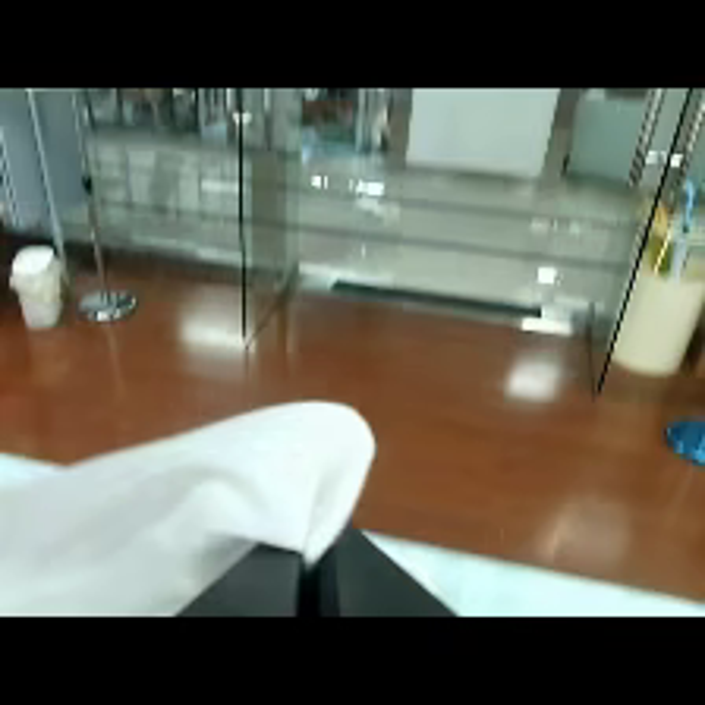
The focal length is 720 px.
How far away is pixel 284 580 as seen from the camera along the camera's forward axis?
0.146 m

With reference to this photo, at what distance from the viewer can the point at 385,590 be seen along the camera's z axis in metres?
0.143
